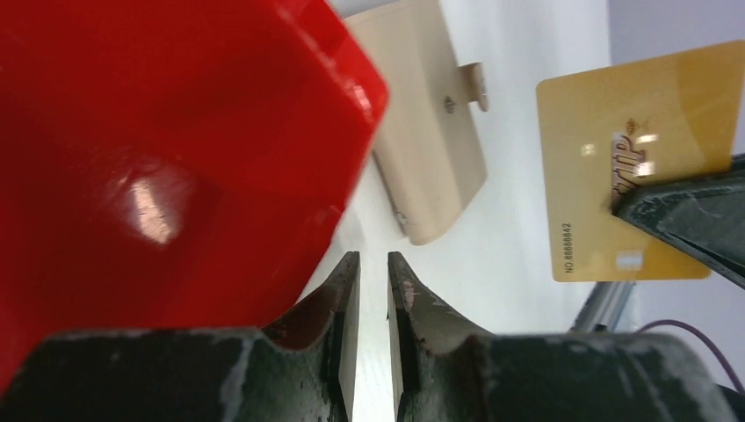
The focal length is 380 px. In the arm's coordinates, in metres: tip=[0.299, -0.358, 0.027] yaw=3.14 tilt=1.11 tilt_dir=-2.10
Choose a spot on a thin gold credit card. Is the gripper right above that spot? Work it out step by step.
Thin gold credit card: at (616, 149)
Going straight down, the gripper lands at: (342, 256)
Error right in the picture ≈ 0.040 m
Error up in the picture ≈ 0.039 m
Picture right, in the arm's axes = (cos(yaw), sin(yaw)) = (cos(3.14), sin(3.14)) = (-1.000, 0.002)
Picture up, in the arm's axes = (-sin(yaw), cos(yaw)) = (-0.002, -1.000)
Move = error right × picture right + error up × picture up = 0.040 × (-1.000, 0.002) + 0.039 × (-0.002, -1.000) = (-0.040, -0.039) m
Target = tip + move = (0.299, -0.358) + (-0.040, -0.039) = (0.259, -0.397) m
Distance to move = √((-0.040)² + (-0.039)²) = 0.056 m
Lined up (within 0.02 m)? 0.056 ≥ 0.02, so no
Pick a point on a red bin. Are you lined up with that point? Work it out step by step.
Red bin: at (158, 149)
Going straight down, the gripper lands at: (342, 256)
Error right in the picture ≈ -0.071 m
Error up in the picture ≈ 0.037 m
Picture right, in the arm's axes = (cos(yaw), sin(yaw)) = (cos(3.14), sin(3.14)) = (-1.000, 0.002)
Picture up, in the arm's axes = (-sin(yaw), cos(yaw)) = (-0.002, -1.000)
Move = error right × picture right + error up × picture up = -0.071 × (-1.000, 0.002) + 0.037 × (-0.002, -1.000) = (0.071, -0.037) m
Target = tip + move = (0.299, -0.358) + (0.071, -0.037) = (0.370, -0.395) m
Distance to move = √(0.071² + (-0.037)²) = 0.080 m
Lined up (within 0.02 m)? 0.080 ≥ 0.02, so no
